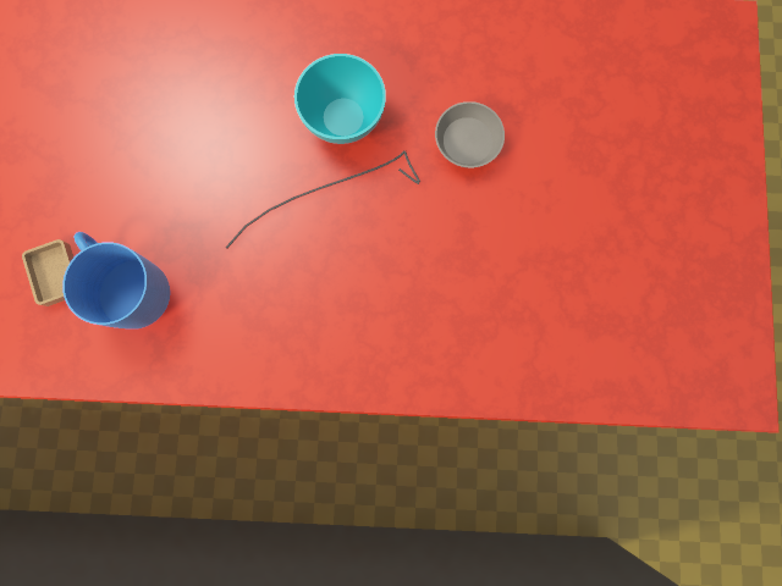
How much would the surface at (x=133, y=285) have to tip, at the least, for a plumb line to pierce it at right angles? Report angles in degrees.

0

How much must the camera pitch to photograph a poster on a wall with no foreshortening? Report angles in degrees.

81

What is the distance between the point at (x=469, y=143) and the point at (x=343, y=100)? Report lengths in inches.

7

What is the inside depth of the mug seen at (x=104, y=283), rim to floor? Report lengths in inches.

3

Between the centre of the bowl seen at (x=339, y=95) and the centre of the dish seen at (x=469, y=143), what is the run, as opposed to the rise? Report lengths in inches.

6

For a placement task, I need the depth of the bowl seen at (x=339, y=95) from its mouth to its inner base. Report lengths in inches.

2

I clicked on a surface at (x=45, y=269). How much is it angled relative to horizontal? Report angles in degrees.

0

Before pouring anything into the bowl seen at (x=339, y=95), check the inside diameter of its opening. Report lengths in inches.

4

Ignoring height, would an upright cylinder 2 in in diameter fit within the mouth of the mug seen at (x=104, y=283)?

yes

